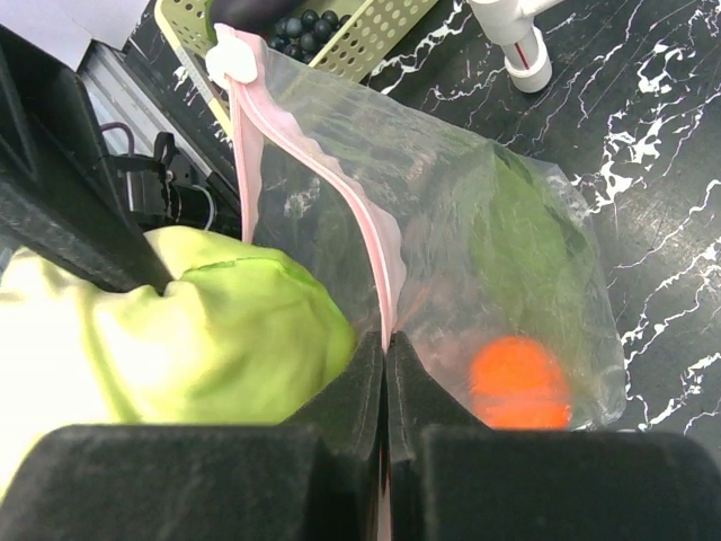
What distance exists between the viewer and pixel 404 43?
0.489m

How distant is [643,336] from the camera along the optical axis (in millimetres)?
382

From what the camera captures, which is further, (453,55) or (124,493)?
(453,55)

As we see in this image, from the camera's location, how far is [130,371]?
10.7cm

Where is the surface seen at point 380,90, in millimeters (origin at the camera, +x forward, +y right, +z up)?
(500, 21, 184)

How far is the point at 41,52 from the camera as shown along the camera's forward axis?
13.7 cm

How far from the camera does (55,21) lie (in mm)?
665

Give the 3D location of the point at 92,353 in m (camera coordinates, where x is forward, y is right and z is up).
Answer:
(0.105, -0.056, -0.017)

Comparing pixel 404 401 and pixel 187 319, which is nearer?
pixel 404 401

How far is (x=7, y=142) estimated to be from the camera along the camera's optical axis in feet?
0.389

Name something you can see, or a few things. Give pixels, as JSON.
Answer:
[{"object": "orange ball", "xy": [518, 381]}]

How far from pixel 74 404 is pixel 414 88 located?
0.448 m

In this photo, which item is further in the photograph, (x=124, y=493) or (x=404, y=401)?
(x=404, y=401)

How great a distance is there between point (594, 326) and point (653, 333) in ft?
0.154

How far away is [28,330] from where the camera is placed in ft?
0.349

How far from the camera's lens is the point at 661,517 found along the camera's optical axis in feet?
0.095

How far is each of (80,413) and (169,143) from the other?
1.884 feet

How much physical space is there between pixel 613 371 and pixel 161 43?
2.176 feet
